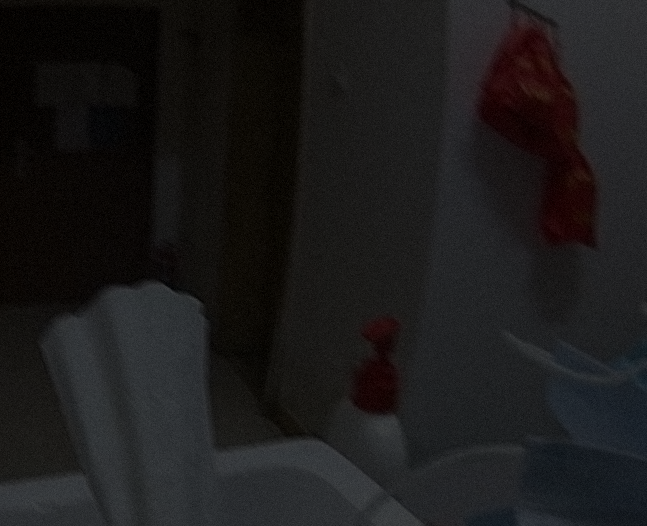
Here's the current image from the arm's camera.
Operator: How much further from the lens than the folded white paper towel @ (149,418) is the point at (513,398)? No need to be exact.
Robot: 1.6 metres.
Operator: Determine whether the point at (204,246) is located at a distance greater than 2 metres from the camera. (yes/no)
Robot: Yes.
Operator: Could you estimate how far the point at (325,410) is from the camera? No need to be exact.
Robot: 1.9 metres.
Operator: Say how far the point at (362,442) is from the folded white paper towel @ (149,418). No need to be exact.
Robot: 0.2 metres.
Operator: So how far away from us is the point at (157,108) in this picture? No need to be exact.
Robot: 3.5 metres.
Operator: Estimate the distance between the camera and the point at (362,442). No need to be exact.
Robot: 0.3 metres.
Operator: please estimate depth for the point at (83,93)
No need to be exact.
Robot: 3.3 metres.
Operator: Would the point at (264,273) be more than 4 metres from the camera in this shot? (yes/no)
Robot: No.
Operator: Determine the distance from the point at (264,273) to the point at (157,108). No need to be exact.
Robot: 1.5 metres.
